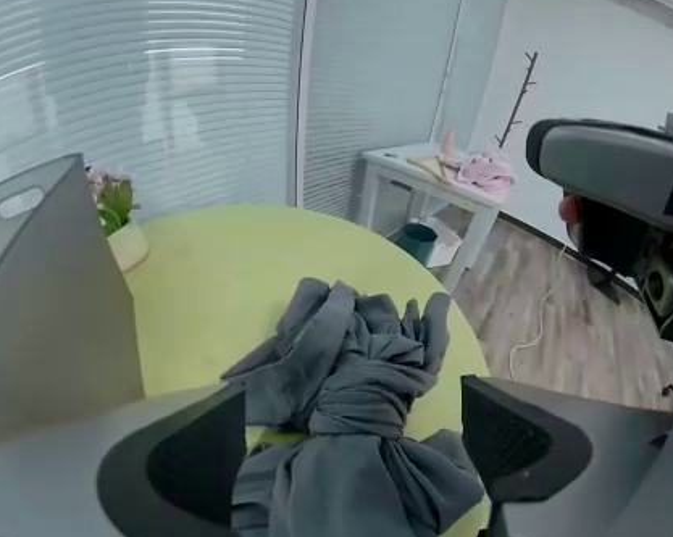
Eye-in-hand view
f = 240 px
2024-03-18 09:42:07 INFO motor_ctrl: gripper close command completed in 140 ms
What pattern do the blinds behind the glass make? Thin horizontal stripes
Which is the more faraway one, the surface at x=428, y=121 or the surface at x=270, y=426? The surface at x=428, y=121
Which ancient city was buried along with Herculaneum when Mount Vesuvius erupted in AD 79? Pompeii was buried along with Herculaneum in that eruption.
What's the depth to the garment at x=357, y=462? 14.2 cm
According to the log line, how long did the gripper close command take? The gripper close command took 140 ms.
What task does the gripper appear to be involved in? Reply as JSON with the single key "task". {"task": "handling a knotted or bunched grey cloth on a table"}
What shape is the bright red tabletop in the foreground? The tabletop is rounded, but it is yellow-green rather than bright red.
